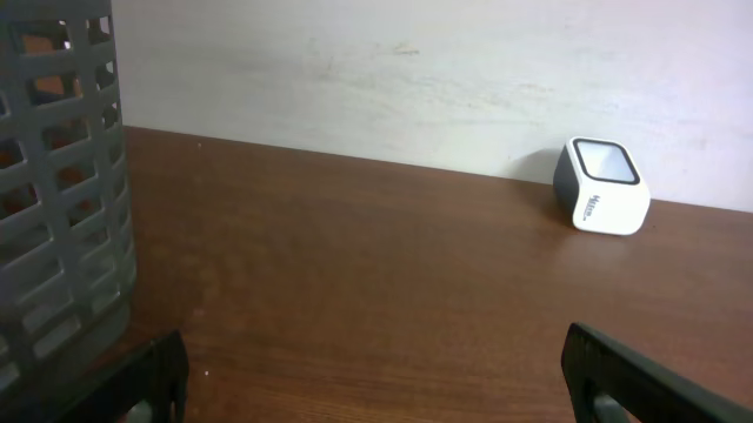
Centering the tool tip on the grey basket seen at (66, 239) calls for a sideways translation of 0.172 m left.
For the fingertips to be even with the grey basket, the arm must advance 0.110 m.
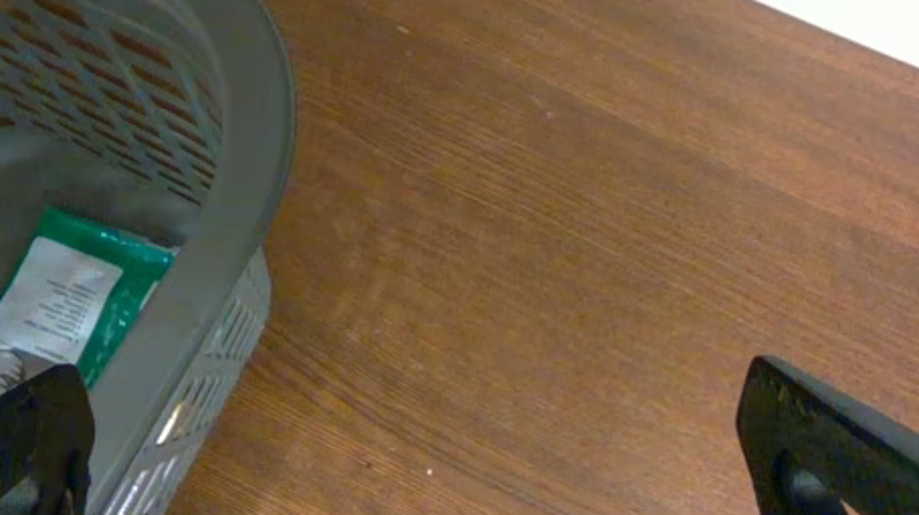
Centering the tool tip on the grey basket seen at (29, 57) calls for a sideways translation of 0.178 m left.
For the fingertips to be even with the grey basket, the arm must advance 0.218 m.
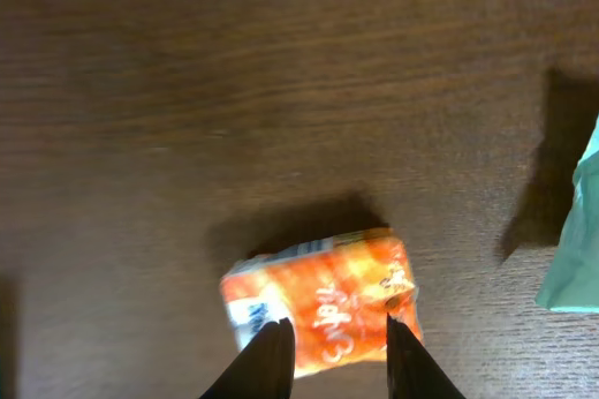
For the fingertips to be even with the crinkled orange-and-white plastic snack packet, the arm must advance 0.049 m.
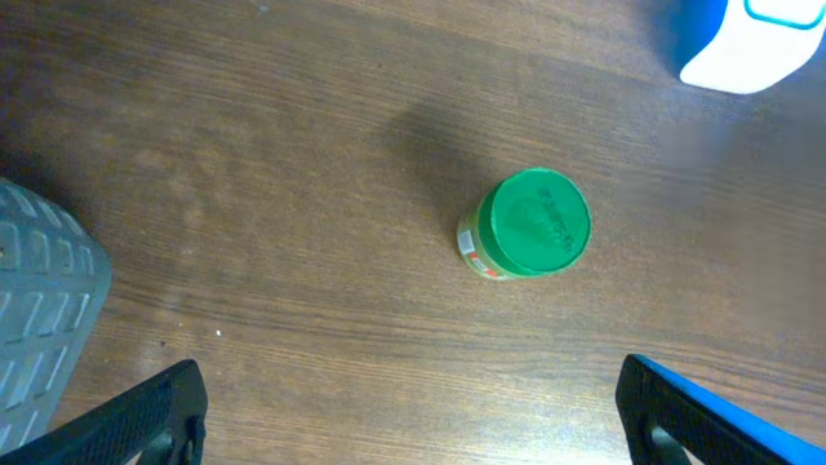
For the fingertips to be even with the grey basket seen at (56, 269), the arm must advance 0.110 m.
